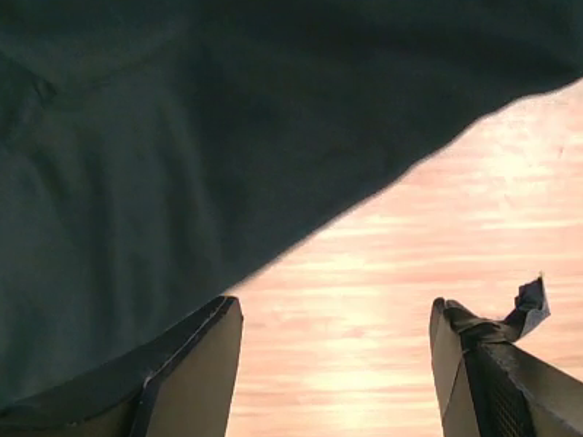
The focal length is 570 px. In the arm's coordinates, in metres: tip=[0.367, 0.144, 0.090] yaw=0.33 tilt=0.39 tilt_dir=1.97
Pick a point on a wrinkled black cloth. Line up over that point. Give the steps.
Wrinkled black cloth: at (139, 92)
Going straight down, the gripper lands at: (341, 206)
Gap right in the image ≈ -0.067 m
Gap up in the image ≈ 0.042 m
Image right, in the arm's axes = (cos(yaw), sin(yaw)) = (cos(0.33), sin(0.33)) = (0.946, 0.324)
Image up, in the arm's axes = (-sin(yaw), cos(yaw)) = (-0.324, 0.946)
Move = gap right * image right + gap up * image up = -0.067 * (0.946, 0.324) + 0.042 * (-0.324, 0.946) = (-0.077, 0.018) m
Goal = tip + move = (0.367, 0.144) + (-0.077, 0.018) = (0.290, 0.162) m
Length of the move = sqrt((-0.077)^2 + 0.018^2) = 0.079 m
Lined up before moving (within 0.02 m)? 0.079 >= 0.02, so no
